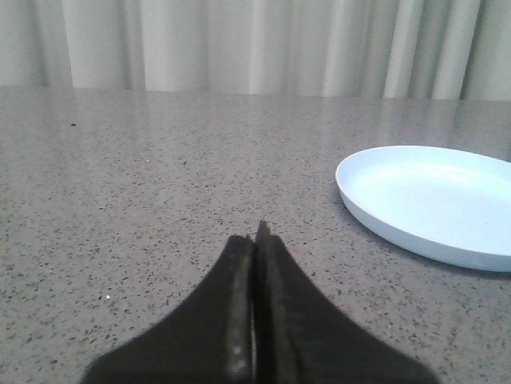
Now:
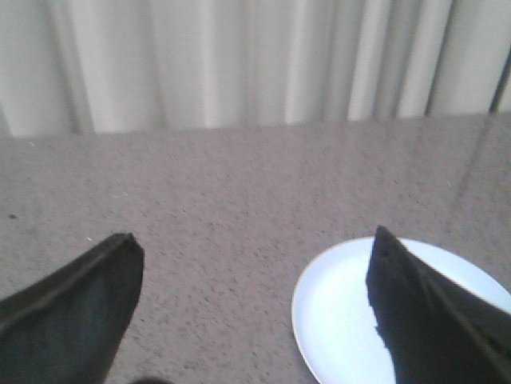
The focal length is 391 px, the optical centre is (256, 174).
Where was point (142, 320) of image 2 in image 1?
[190, 184]
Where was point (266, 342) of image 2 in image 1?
[308, 205]
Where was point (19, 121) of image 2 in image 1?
[81, 71]
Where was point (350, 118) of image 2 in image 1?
[387, 96]
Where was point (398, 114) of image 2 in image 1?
[432, 97]
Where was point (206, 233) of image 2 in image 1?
[250, 145]
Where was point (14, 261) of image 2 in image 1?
[73, 146]
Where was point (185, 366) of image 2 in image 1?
[231, 211]
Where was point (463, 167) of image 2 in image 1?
[500, 128]
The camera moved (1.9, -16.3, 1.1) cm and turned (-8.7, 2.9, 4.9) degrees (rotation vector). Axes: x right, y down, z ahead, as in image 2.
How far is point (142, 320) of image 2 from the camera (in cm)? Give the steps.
Same point in image 1: (190, 184)
Lens distortion: small
Corrected for the turn = (190, 184) rotated by (8.7, -2.9, -4.9) degrees = (167, 131)
Shift in y = 131 - 320 = -189 px
Pixels from centre = 131 - 174 = -43 px
Depth = (focal length * move down - pixels from centre * move ahead) / shift = (391 * (-16.3) - (-43) * 1.1) / (-189) = (-6373.3 - (-47.3)) / (-189) = -6326 / (-189) = 33.5 cm
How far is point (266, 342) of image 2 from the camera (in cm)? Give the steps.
Same point in image 1: (308, 205)
Lens distortion: small
Corrected for the turn = (308, 205) rotated by (8.7, -2.9, -4.9) degrees = (288, 142)
Shift in y = 142 - 342 = -200 px
Pixels from centre = 142 - 174 = -32 px
Depth = (focal length * move down - pixels from centre * move ahead) / shift = (391 * (-16.3) - (-32) * 1.1) / (-200) = (-6373.3 - (-35.2)) / (-200) = -6338.1 / (-200) = 31.7 cm
